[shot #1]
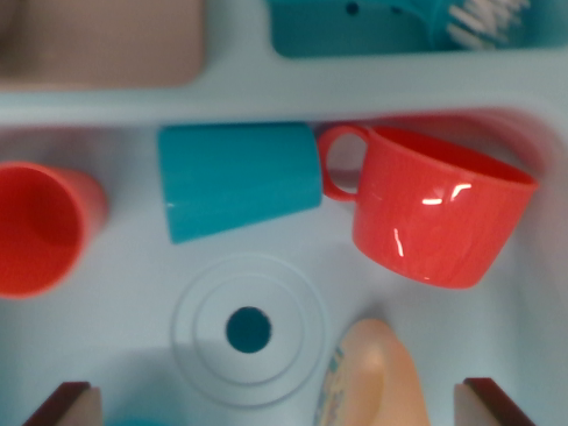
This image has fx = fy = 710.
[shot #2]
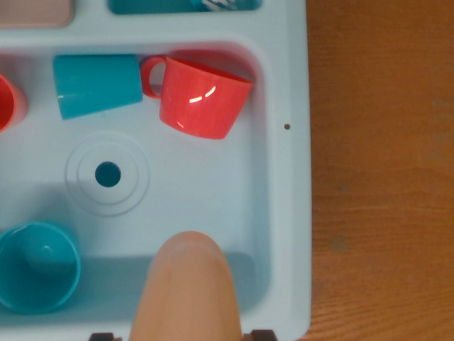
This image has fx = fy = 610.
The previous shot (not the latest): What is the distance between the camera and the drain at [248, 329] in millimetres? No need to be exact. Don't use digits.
Two hundred seventy-six millimetres.
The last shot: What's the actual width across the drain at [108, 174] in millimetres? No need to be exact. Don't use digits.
Eighteen millimetres.
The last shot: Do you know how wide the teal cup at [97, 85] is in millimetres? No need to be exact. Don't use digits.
Thirty-five millimetres.
